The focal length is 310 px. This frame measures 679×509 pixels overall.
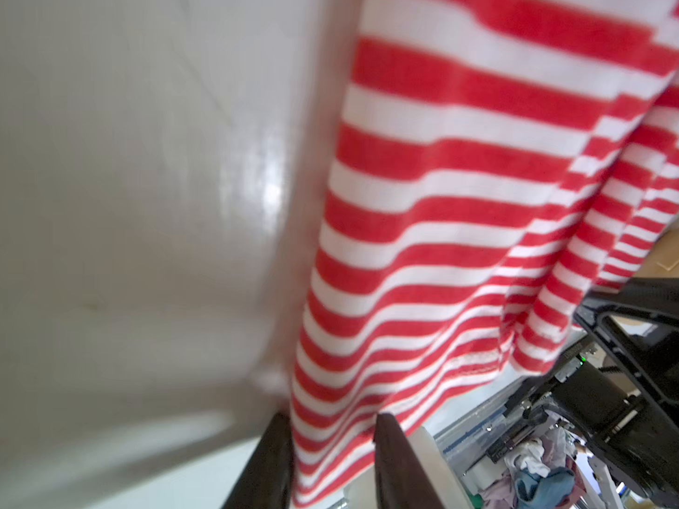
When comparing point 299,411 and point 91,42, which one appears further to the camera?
point 299,411

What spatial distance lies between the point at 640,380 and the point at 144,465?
0.25 metres

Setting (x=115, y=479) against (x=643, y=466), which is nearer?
(x=115, y=479)

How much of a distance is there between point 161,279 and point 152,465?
5.5cm

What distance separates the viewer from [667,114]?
7.8cm

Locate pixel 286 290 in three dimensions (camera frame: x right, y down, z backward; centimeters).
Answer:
(-1.1, 0.7, -6.6)

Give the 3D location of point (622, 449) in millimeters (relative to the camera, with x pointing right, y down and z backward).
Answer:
(301, 195, -336)

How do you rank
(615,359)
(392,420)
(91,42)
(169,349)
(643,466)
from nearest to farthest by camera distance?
1. (91,42)
2. (169,349)
3. (392,420)
4. (615,359)
5. (643,466)

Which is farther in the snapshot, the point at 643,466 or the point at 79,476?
the point at 643,466

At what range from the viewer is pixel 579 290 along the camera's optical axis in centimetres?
10.8

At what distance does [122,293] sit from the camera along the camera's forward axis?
4.8cm

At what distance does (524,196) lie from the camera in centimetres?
6.3

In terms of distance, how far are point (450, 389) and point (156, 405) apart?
0.10 metres

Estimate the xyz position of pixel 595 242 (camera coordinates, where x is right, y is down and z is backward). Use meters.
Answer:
(0.081, -0.003, -0.100)

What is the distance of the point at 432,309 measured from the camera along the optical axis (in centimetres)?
7.5

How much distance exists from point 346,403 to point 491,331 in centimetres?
6.6

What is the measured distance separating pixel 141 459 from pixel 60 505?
1.7cm

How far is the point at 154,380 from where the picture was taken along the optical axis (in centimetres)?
6.2

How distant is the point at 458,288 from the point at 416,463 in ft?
0.13

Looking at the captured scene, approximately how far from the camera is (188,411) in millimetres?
72

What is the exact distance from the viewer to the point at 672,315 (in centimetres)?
16.9

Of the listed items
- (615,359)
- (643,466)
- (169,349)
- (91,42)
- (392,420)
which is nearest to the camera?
(91,42)

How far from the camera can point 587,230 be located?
9.9cm
